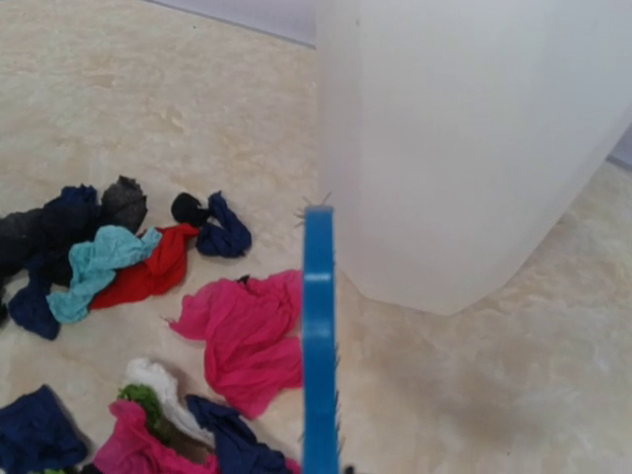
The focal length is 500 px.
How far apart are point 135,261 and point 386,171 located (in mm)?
186

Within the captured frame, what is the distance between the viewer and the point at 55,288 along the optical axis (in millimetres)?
338

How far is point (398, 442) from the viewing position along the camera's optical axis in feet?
0.955

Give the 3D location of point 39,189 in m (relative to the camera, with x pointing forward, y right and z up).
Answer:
(0.406, -0.237, 0.042)

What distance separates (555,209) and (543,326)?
13.0 centimetres

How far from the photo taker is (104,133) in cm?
46.1

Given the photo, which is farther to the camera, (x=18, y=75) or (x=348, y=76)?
(x=18, y=75)

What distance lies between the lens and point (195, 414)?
275 mm

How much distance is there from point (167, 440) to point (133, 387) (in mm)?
36

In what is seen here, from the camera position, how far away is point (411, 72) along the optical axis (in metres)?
0.210

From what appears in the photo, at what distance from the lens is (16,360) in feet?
0.988

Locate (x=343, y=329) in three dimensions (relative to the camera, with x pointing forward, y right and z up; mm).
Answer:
(342, 22, -63)

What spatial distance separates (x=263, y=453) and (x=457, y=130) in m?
0.191

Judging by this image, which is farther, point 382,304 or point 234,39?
point 234,39

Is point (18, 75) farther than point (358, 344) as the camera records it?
Yes

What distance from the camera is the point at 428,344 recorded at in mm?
339

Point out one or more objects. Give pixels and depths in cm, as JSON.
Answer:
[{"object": "blue brush", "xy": [318, 327], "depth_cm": 11.5}]

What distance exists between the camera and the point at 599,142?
0.216 meters
